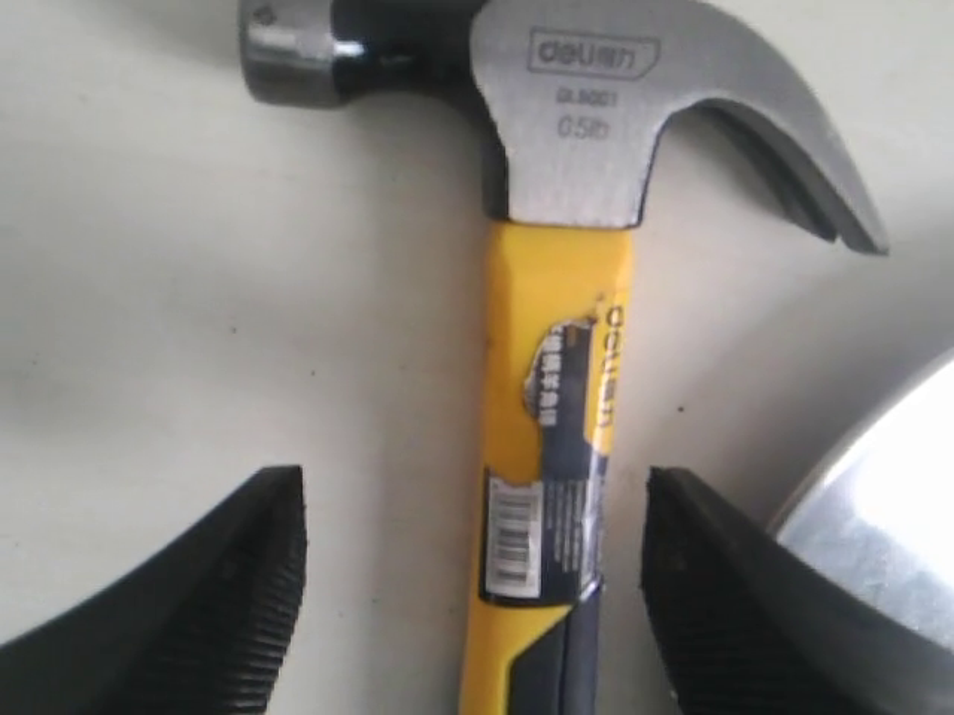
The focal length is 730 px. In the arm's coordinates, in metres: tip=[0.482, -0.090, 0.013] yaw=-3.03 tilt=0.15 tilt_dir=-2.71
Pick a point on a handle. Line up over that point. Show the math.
Handle: pixel (558, 279)
Going straight down, the gripper lands at: (471, 474)
Error right in the picture: about 0.013 m
Error up in the picture: about 0.038 m
Picture right, in the arm's axes = (cos(yaw), sin(yaw)) = (cos(-3.03), sin(-3.03)) = (-0.994, -0.111)
Picture up, in the arm's axes = (-sin(yaw), cos(yaw)) = (0.111, -0.994)
Move = error right * picture right + error up * picture up = 0.013 * (-0.994, -0.111) + 0.038 * (0.111, -0.994) = (-0.009, -0.039) m
New position = tip + move = (0.482, -0.090) + (-0.009, -0.039) = (0.473, -0.129) m
Length of the move = sqrt((-0.009)^2 + (-0.039)^2) = 0.040 m
Lined up to begin with (within 0.02 m)? 0.040 >= 0.02, so no
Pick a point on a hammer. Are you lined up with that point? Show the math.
Hammer: pixel (571, 88)
Going straight down, the gripper lands at: (471, 474)
Error right in the picture: about 0.014 m
Error up in the picture: about 0.068 m
Picture right, in the arm's axes = (cos(yaw), sin(yaw)) = (cos(-3.03), sin(-3.03)) = (-0.994, -0.111)
Picture up, in the arm's axes = (-sin(yaw), cos(yaw)) = (0.111, -0.994)
Move = error right * picture right + error up * picture up = 0.014 * (-0.994, -0.111) + 0.068 * (0.111, -0.994) = (-0.006, -0.069) m
New position = tip + move = (0.482, -0.090) + (-0.006, -0.069) = (0.476, -0.159) m
Length of the move = sqrt((-0.006)^2 + (-0.069)^2) = 0.069 m
Lined up (within 0.02 m)? 0.069 >= 0.02, so no
